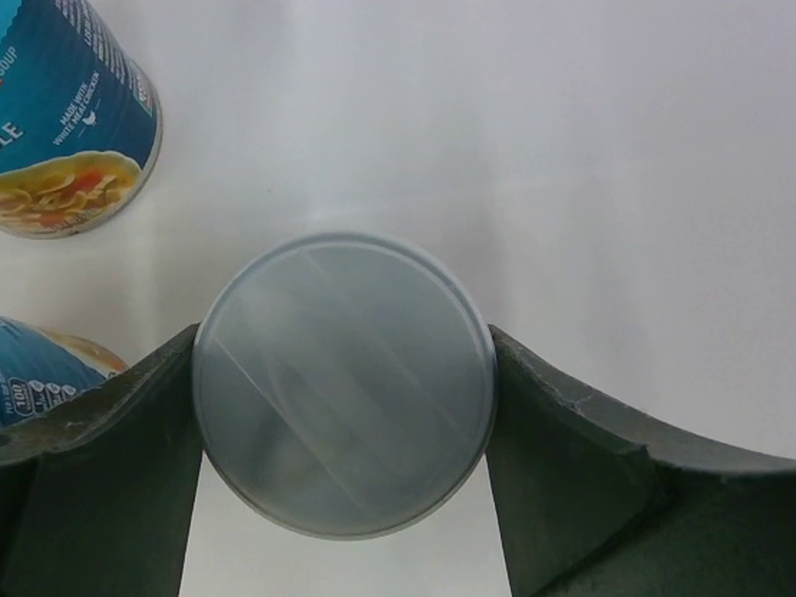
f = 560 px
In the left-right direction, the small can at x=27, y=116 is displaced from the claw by 3.4 inches left.
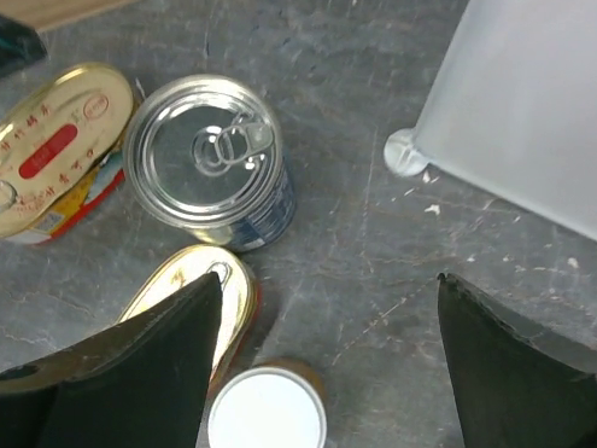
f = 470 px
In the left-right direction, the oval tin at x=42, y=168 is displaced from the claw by 7.8 inches left.
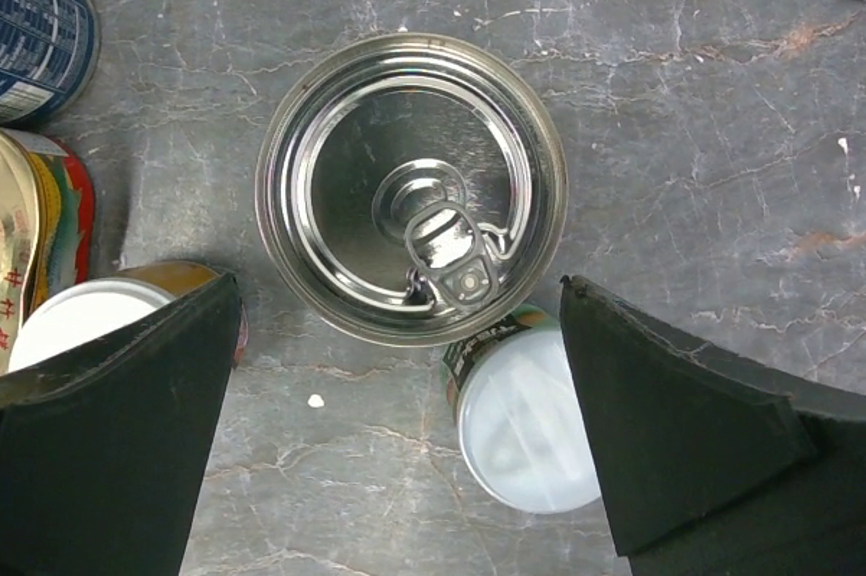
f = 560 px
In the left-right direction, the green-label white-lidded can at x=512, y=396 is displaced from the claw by 1.6 inches right.
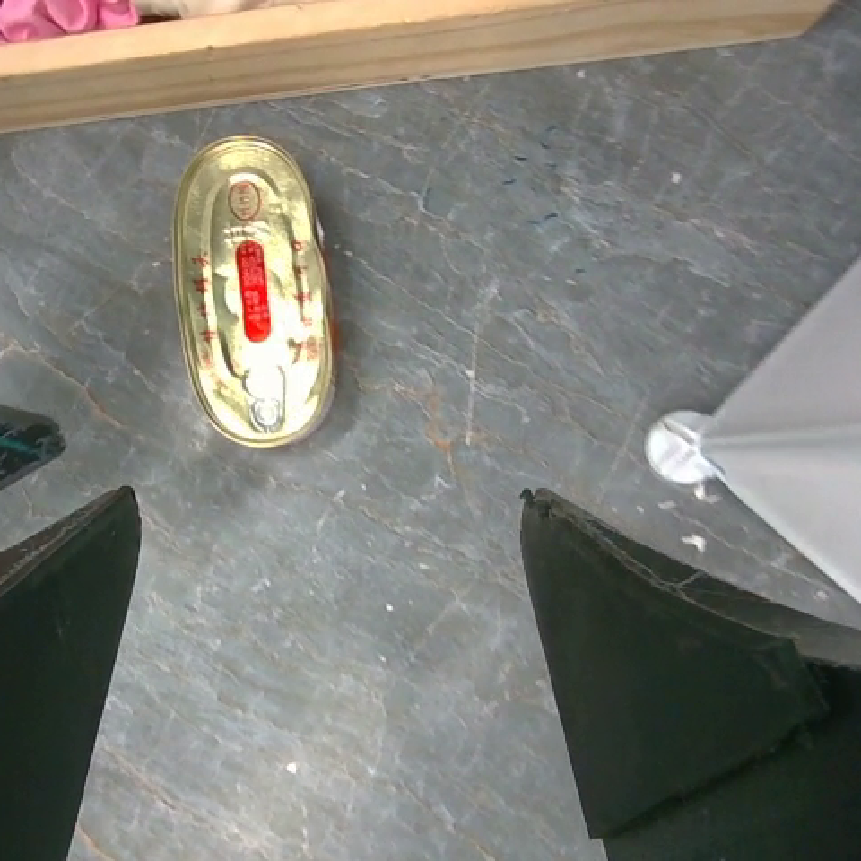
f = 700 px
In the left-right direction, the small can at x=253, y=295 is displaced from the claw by 1.4 inches left.
